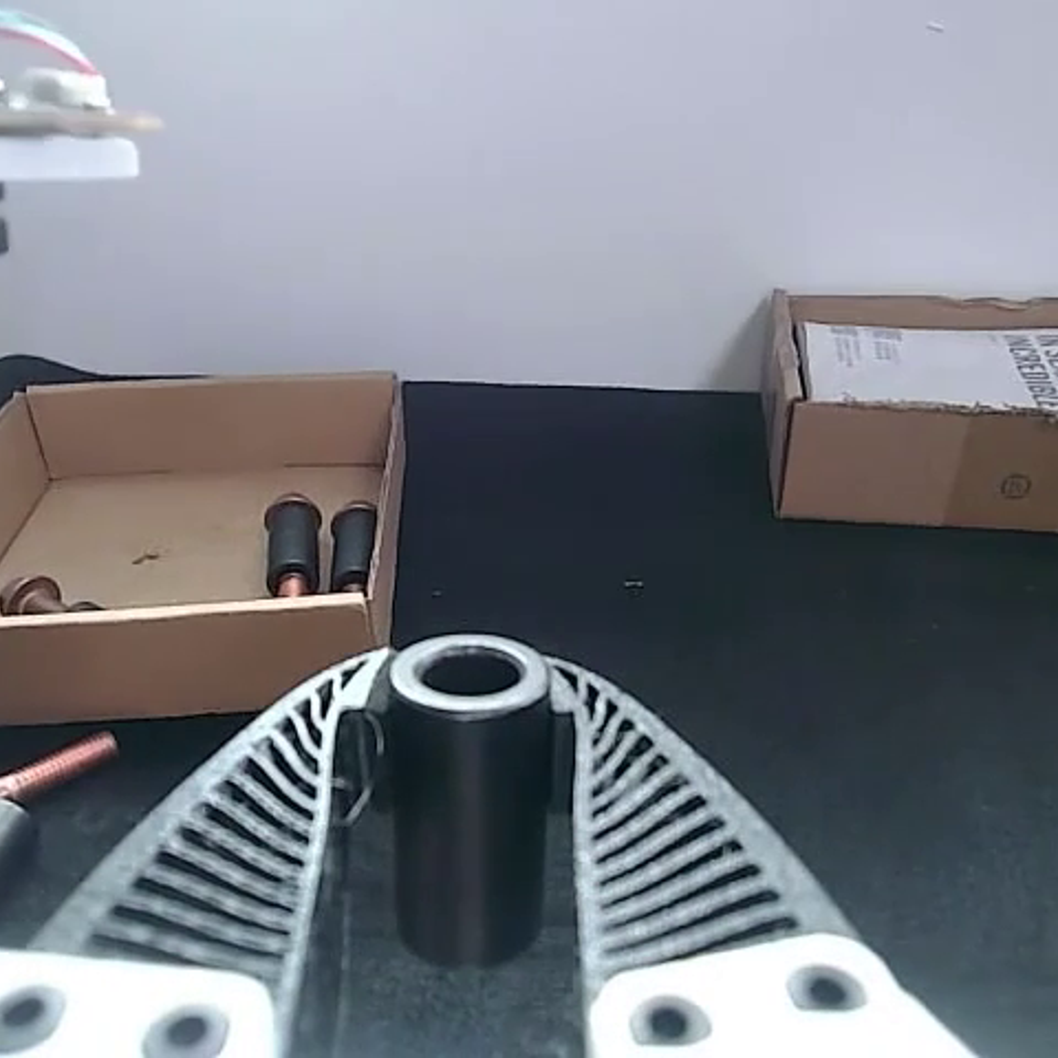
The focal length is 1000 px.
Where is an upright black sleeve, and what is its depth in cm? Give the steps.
Pixel: (470, 827)
Edge pixels: (468, 635), (468, 966)
Span in the image = 966 − 635 = 331 px
Physical span ≈ 4.2 cm
Depth = focal length × physical span / span in the image = 1000 × 4.2 / 331 = 12.7 cm
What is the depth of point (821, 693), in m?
0.32
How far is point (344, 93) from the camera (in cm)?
43.1
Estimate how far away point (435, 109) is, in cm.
43.0
